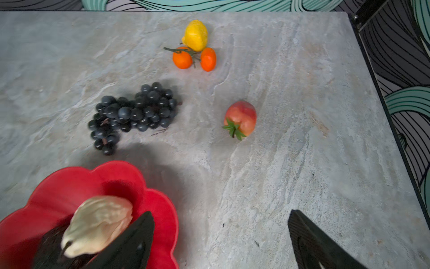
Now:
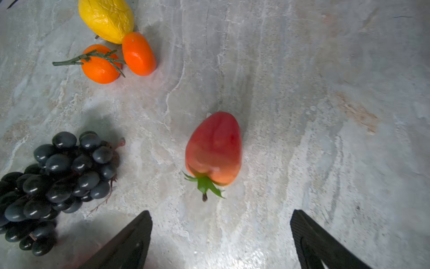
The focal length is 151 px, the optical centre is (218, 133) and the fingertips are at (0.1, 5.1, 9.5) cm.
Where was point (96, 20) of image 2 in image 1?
[194, 35]
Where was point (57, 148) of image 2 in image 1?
[154, 89]
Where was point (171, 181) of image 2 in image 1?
[206, 133]
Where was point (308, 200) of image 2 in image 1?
[286, 164]
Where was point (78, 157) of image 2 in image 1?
[163, 98]
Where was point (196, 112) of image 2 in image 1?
[230, 99]
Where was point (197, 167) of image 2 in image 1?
[234, 119]
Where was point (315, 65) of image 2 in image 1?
[300, 95]
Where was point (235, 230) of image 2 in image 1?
[239, 171]
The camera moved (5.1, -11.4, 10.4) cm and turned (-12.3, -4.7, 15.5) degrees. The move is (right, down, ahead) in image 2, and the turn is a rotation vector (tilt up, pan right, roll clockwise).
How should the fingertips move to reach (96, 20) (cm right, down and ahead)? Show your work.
In image 1: (194, 35)
Lens distortion: small
With the camera's turn undone = (194, 35) rotated by (12.3, 4.7, -15.5) degrees = (169, -6)
Disparity in x = 169 − 96 = 73 px
Pixels from centre = 169 − 218 = -49 px
Depth = (focal length × move right − pixels from centre × move ahead) / disparity = (151 × 5.1 − (-49) × 10.4) / 73 = (770.1 − (-509.6)) / 73 = 1279.7 / 73 = 17.5 cm
Right of the camera ≈ -14.3 cm
Down from the camera ≈ -12.2 cm
From the fingertips = (right, down, depth) − fingertips = (-14.3, -12.2, 17.5) − (0.1, 5.1, 9.5) = (-14.4, -17.3, 8.0) cm
Between the fingers? no
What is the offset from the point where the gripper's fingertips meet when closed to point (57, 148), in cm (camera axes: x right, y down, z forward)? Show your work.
In image 1: (154, 89)
Lens distortion: small
With the camera's turn undone = (154, 89) rotated by (12.3, 4.7, -15.5) degrees = (150, 72)
Disparity in x = 150 − 57 = 93 px
Pixels from centre = 150 − 218 = -68 px
Depth = (focal length × move right − pixels from centre × move ahead) / disparity = (151 × 5.1 − (-68) × 10.4) / 93 = (770.1 − (-707.2)) / 93 = 1477.3 / 93 = 15.9 cm
Right of the camera = (x − centre x) × depth / focal length = (57 − 218) × 15.9 / 151 = -17.0 cm
Down from the camera = (y − centre y) × depth / focal length = (148 − 133) × 15.9 / 151 = 1.6 cm
From the fingertips = (right, down, depth) − fingertips = (-17.0, 1.6, 15.9) − (0.1, 5.1, 9.5) = (-17.1, -3.5, 6.4) cm
Between the fingers? no
